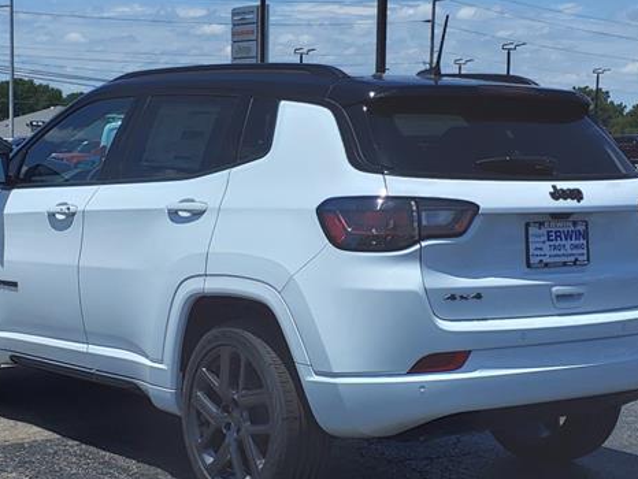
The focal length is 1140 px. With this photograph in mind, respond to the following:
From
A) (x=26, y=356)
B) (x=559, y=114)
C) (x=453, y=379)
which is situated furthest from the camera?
(x=26, y=356)

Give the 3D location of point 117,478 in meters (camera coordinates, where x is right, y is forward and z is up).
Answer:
(-0.93, 5.22, -1.10)

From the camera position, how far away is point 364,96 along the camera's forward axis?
176 inches

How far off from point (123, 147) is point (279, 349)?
1446 millimetres

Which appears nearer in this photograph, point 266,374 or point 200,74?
point 266,374

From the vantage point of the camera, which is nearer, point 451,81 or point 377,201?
point 377,201

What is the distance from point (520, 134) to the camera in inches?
185

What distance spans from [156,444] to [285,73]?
6.92 ft

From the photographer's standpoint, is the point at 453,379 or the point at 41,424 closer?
the point at 453,379

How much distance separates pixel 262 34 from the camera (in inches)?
1325

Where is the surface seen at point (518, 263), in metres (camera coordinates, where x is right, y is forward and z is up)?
(0.76, 4.35, -0.09)

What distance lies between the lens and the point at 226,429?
185 inches

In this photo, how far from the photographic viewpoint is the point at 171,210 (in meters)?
4.88

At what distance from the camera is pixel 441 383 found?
4129 millimetres

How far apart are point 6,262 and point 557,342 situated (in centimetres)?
294

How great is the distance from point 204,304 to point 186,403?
436mm

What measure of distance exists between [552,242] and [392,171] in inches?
28.2

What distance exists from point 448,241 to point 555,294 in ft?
1.78

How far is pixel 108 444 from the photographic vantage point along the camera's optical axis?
5.82m

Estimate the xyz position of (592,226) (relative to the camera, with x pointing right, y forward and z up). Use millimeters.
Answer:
(1094, 4574, 52)

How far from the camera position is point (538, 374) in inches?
170

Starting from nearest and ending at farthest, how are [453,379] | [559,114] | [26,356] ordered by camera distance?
[453,379]
[559,114]
[26,356]

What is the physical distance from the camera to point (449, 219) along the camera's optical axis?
13.8ft
